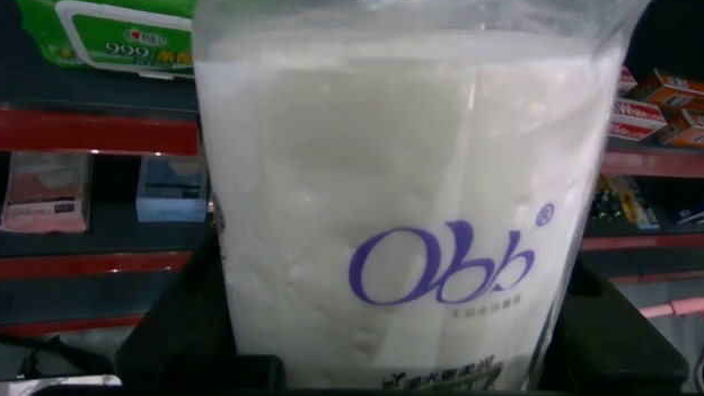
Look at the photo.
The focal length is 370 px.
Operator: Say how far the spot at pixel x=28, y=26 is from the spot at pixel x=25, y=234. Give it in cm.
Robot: 48cm.
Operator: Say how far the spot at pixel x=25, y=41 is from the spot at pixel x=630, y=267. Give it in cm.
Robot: 186cm.
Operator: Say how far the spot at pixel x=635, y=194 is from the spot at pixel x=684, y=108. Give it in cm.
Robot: 66cm.
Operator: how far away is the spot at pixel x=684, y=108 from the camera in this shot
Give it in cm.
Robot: 56cm.
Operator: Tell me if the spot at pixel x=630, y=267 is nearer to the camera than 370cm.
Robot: Yes.
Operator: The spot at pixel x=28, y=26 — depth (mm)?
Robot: 288mm.
